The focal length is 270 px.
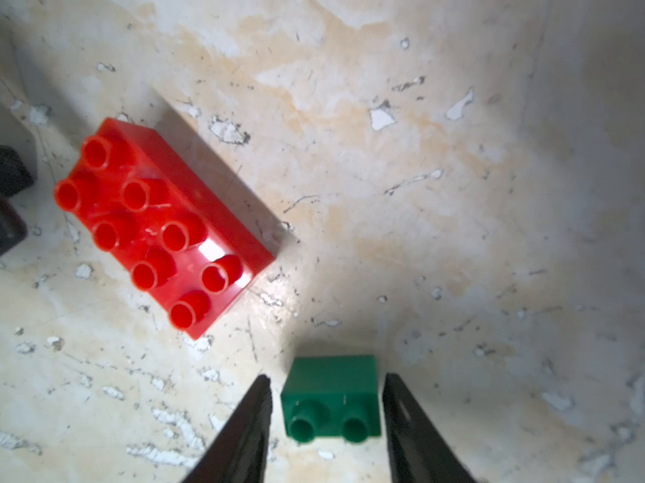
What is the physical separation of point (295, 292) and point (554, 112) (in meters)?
0.10

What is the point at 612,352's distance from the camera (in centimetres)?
9.2

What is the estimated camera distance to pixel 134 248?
0.09 meters

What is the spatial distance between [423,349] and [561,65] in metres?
0.09

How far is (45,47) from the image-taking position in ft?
0.32

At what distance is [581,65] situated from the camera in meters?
0.08

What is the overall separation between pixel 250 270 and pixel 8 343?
0.13m

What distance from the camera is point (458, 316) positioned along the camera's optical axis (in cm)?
9.6

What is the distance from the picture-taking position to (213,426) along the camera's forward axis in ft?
0.38

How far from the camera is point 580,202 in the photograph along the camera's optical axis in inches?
3.36

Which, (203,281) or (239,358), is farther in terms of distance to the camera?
(239,358)

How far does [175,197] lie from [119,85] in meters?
0.05

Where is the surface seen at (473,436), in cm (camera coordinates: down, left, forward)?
(6.8, -5.6, 10.3)

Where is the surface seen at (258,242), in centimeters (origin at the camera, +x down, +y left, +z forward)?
(0.0, 2.3, 9.9)

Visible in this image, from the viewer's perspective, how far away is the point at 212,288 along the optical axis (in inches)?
3.25

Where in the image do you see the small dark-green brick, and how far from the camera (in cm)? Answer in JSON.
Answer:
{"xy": [332, 399], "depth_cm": 8.3}
